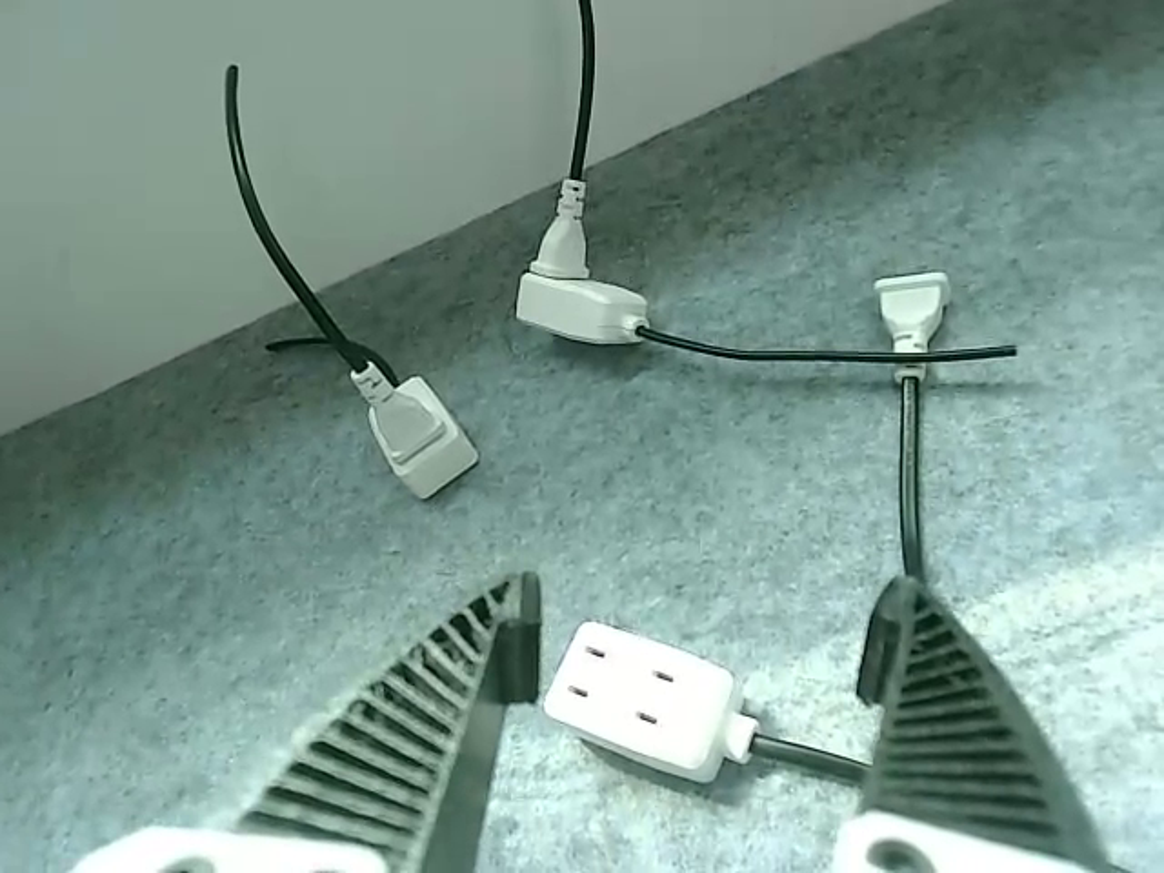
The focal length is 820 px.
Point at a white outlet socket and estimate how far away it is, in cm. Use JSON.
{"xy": [642, 701], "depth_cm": 21.6}
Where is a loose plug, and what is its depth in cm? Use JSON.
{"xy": [913, 301], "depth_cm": 27.1}
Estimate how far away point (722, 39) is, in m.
0.379
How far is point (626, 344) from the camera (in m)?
0.330
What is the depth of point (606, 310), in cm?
30.6
